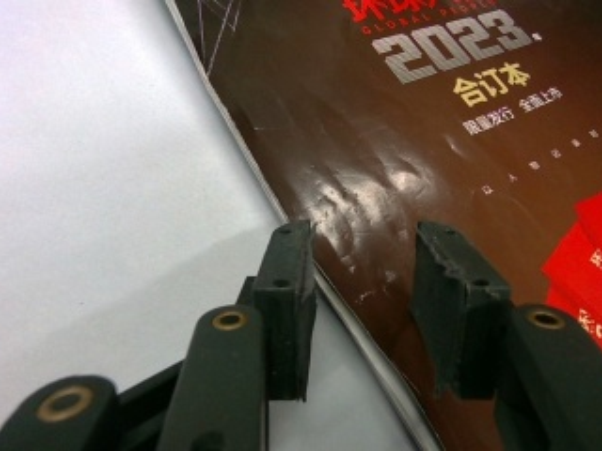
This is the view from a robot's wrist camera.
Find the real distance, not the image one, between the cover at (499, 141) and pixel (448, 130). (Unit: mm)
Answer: Roughly 23 mm
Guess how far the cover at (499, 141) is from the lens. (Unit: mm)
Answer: Roughly 153 mm
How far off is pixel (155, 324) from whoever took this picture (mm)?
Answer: Roughly 105 mm
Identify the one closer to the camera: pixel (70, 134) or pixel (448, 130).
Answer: Pixel (70, 134)
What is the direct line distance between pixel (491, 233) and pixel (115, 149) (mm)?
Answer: Roughly 118 mm
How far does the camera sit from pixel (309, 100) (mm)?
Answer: Roughly 136 mm
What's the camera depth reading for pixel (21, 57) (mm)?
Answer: Roughly 134 mm
